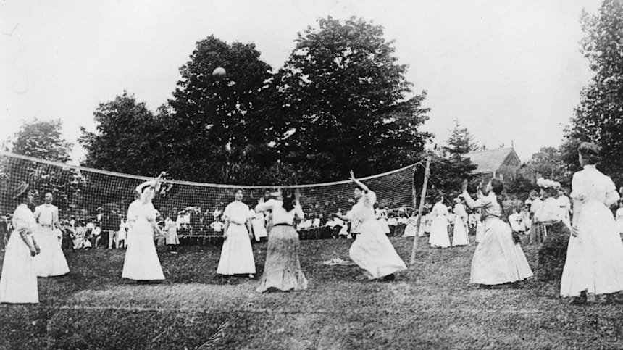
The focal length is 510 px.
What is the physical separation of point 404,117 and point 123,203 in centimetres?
1487

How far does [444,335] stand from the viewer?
6.34 m

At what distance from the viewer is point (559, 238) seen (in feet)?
32.4

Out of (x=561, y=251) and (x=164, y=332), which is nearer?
(x=164, y=332)

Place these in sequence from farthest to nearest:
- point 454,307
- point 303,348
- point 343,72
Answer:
point 343,72 > point 454,307 > point 303,348

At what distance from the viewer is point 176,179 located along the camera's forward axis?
25.0 m

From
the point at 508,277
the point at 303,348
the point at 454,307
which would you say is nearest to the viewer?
the point at 303,348

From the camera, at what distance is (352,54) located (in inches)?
973

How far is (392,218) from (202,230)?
9742 mm

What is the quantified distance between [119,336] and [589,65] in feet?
74.9

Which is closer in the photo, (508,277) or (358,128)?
(508,277)

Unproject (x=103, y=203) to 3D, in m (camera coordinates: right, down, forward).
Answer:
(-9.90, 1.34, 24.14)

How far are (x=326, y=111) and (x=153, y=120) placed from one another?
9.21m

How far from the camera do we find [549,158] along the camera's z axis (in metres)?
61.2

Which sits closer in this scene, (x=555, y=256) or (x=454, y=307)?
(x=454, y=307)

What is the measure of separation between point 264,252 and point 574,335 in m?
12.4

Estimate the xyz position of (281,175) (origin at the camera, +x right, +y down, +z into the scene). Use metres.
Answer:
(-1.40, 0.03, 23.61)

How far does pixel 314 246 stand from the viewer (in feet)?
63.6

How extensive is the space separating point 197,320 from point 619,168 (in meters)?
21.1

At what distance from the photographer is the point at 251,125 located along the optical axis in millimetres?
25094

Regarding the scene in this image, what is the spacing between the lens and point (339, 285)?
33.4ft

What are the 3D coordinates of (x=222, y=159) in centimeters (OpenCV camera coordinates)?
(-438, -78, 2489)

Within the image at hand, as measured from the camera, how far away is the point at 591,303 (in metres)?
7.11
